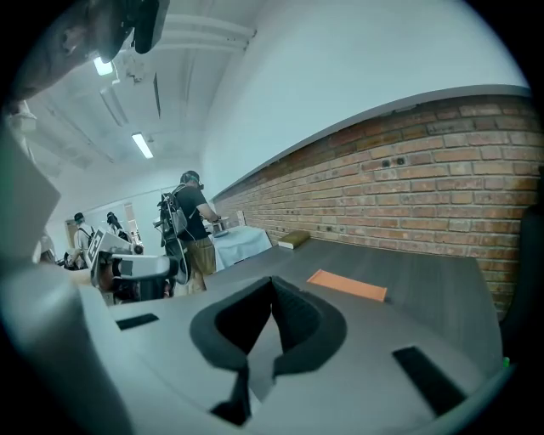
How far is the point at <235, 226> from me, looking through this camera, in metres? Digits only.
2.576
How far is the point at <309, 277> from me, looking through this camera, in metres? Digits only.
0.540
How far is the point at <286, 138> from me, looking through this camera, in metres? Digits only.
0.756
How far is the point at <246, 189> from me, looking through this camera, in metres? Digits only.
1.759
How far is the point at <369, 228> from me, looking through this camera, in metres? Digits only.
0.608
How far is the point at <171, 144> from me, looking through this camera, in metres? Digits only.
2.642
